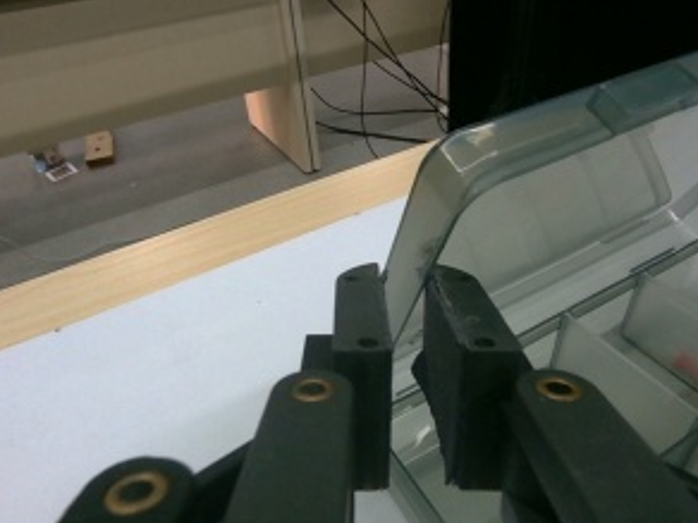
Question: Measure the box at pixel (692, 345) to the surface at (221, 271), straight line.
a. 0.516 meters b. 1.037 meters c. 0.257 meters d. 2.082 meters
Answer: c. 0.257 meters

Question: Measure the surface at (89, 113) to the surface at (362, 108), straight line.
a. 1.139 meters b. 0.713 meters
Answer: a. 1.139 meters

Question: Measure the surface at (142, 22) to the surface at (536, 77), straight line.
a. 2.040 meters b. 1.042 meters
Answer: b. 1.042 meters

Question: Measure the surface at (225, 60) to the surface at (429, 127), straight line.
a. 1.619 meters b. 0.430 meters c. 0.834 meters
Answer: c. 0.834 meters

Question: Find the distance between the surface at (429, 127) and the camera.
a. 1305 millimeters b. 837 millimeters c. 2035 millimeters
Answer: c. 2035 millimeters

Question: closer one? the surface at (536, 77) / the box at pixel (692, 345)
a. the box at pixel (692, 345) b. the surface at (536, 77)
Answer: a. the box at pixel (692, 345)

